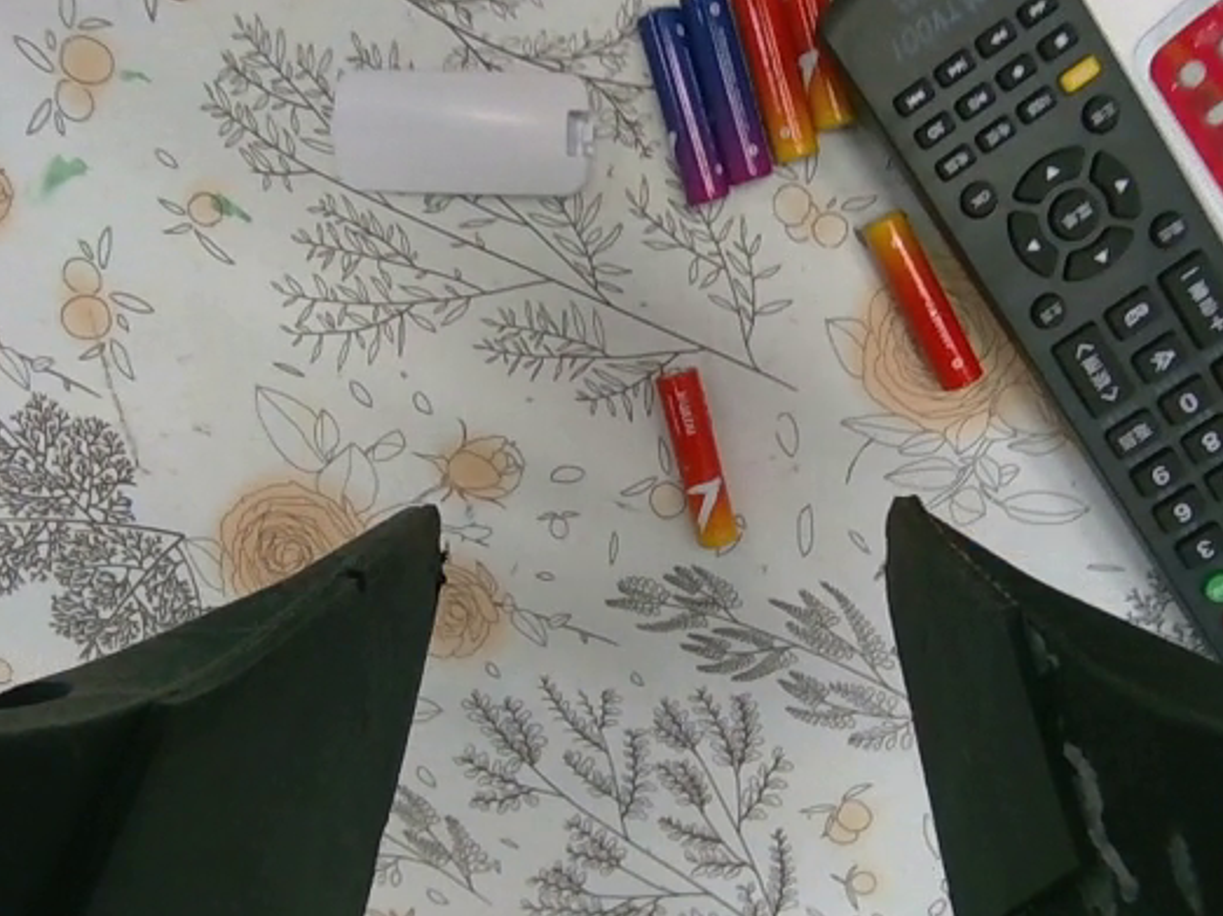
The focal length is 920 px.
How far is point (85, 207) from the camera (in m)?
0.221
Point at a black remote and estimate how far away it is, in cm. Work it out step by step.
Pixel: (968, 48)
Edges: (1016, 340), (1213, 226)
Apparent span = √((1213 - 1016)² + (340 - 226)²) = 228 px
Physical span ≈ 4.6 cm
Distance from the camera = focal length · physical span / apparent span = 920 · 4.6 / 228 = 18.6 cm
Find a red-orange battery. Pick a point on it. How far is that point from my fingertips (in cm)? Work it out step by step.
Where the fingertips would meet: pixel (662, 529), depth ≈ 14.9 cm
Red-orange battery: pixel (682, 399), depth ≈ 21.4 cm
Ahead = object depth - fingertip depth = 21.4 - 14.9 = 6.5 cm
Right of the fingertips ≈ 0.4 cm
Down from the fingertips ≈ -2.2 cm
Distance = √(ahead² + right² + down²) = √(6.5² + 0.4² + (-2.2)²) = 6.9 cm
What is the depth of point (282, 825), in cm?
9.0
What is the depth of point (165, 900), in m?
0.071
